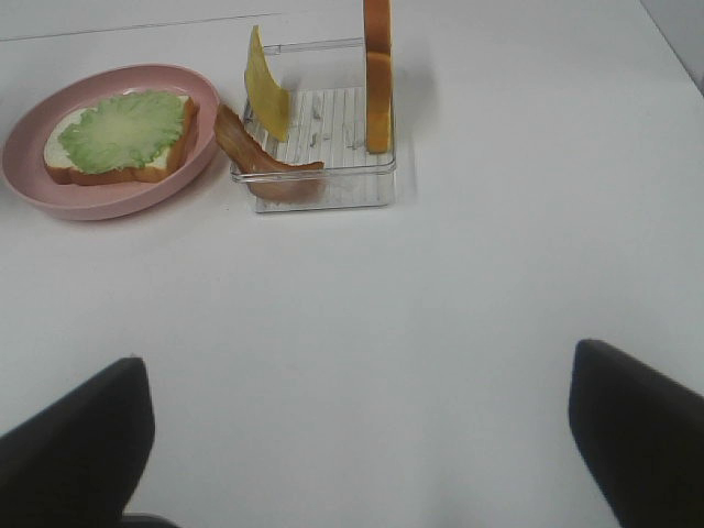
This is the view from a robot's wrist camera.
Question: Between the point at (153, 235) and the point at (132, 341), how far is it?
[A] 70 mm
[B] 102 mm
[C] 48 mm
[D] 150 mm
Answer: [B]

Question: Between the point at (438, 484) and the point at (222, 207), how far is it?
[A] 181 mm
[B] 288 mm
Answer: [B]

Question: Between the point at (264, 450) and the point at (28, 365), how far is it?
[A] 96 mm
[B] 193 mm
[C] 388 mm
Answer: [B]

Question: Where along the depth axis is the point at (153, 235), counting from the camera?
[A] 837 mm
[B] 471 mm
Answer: [B]

